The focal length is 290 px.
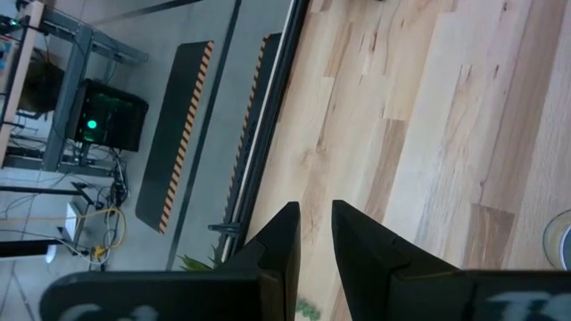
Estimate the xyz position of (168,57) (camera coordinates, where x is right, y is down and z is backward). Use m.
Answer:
(-1.073, -0.946, -2.564)

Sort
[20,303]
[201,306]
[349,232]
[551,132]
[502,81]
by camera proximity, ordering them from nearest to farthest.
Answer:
[201,306] < [349,232] < [551,132] < [502,81] < [20,303]

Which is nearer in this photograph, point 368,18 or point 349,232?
point 349,232

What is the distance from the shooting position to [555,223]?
0.284 m

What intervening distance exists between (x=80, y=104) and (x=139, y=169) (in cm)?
69.1

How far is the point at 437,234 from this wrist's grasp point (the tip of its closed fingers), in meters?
0.299

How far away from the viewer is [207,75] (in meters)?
2.174

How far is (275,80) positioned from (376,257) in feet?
1.612

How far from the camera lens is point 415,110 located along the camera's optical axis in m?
0.385

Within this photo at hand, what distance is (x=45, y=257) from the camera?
330.9cm

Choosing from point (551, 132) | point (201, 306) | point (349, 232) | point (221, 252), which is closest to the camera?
point (201, 306)

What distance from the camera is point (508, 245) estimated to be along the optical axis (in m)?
0.304

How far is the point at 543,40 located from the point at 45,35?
3096mm

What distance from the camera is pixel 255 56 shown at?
6.164 ft

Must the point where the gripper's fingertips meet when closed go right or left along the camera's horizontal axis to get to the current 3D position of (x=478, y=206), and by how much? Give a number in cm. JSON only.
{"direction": "right", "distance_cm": 20.6}

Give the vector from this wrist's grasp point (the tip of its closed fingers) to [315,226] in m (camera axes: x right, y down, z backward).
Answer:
(0.032, 0.079, -0.338)

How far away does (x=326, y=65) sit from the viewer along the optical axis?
18.90 inches

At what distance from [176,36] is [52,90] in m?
1.132

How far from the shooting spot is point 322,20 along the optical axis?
500 millimetres

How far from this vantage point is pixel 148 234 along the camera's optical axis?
2346 mm

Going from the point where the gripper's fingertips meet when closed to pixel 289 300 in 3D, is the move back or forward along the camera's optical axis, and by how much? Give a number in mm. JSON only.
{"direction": "back", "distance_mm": 42}

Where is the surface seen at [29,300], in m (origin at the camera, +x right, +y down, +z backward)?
(-3.108, 1.654, -3.444)

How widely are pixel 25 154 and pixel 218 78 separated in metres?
1.832

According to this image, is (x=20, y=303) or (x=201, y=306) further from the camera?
(x=20, y=303)

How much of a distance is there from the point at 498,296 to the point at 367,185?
38.3cm

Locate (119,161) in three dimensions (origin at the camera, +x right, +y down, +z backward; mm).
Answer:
(-1651, -16, -2813)

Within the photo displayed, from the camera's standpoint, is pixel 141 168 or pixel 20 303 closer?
pixel 141 168
